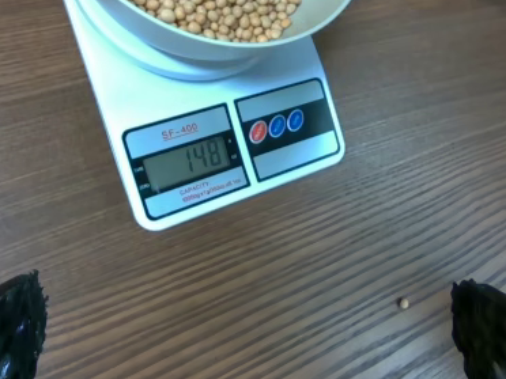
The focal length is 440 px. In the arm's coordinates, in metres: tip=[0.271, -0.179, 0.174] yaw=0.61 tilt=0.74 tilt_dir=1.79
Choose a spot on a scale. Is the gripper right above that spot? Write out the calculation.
Scale: at (223, 131)
Spot straight below the gripper: (154, 264)
Error right in the image ≈ 0.034 m
Error up in the image ≈ 0.082 m
Image right, in the arm's axes = (cos(yaw), sin(yaw)) = (cos(0.61), sin(0.61)) = (0.820, 0.573)
Image up, in the arm's axes = (-sin(yaw), cos(yaw)) = (-0.573, 0.820)
Move = error right × image right + error up × image up = 0.034 × (0.820, 0.573) + 0.082 × (-0.573, 0.820) = (-0.019, 0.087) m
Goal = tip + move = (0.271, -0.179) + (-0.019, 0.087) = (0.252, -0.092) m
Length of the move = √((-0.019)² + 0.087²) = 0.089 m
Lined up (within 0.02 m)? 0.089 ≥ 0.02, so no
